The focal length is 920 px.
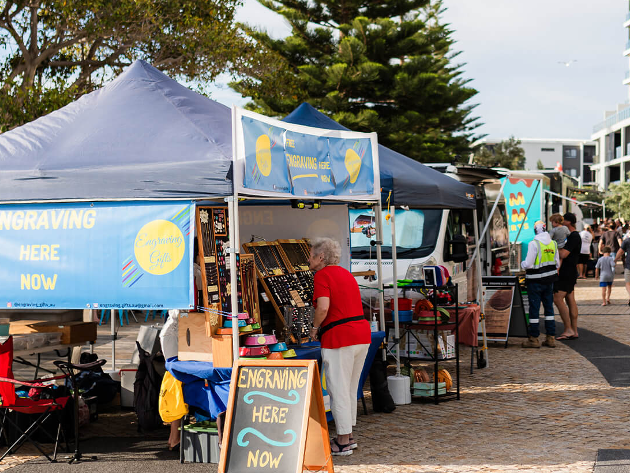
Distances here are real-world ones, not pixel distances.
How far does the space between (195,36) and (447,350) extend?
38.8 feet

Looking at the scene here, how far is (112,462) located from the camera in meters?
6.99

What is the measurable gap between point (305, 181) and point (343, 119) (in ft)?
71.1

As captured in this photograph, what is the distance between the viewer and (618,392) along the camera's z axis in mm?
9161

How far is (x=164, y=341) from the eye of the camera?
7157 millimetres

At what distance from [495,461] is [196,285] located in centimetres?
260

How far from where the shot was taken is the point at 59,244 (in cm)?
710

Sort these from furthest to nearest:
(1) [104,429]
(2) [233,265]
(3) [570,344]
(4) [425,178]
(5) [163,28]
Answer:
(5) [163,28], (3) [570,344], (4) [425,178], (1) [104,429], (2) [233,265]

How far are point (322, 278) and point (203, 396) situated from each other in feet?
4.18

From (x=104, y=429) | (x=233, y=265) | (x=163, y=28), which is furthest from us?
(x=163, y=28)

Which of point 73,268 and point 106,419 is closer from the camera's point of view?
point 73,268

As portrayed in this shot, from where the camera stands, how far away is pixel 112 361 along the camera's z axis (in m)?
11.1

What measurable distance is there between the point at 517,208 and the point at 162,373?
1214cm

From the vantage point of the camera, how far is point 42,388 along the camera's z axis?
7.25 m

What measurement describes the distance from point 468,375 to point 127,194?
205 inches

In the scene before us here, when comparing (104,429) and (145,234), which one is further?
(104,429)

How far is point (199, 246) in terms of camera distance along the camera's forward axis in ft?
22.7

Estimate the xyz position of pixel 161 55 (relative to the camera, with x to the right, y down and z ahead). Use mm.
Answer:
(-3222, -3827, 19724)

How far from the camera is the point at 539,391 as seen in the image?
933cm

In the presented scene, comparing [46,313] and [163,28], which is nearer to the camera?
[46,313]

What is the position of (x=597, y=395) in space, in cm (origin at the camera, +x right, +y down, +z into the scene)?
(283, 160, 902)

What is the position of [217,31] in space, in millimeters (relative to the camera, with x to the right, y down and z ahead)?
(-2044, -4318, 19563)

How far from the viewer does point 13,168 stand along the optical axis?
280 inches
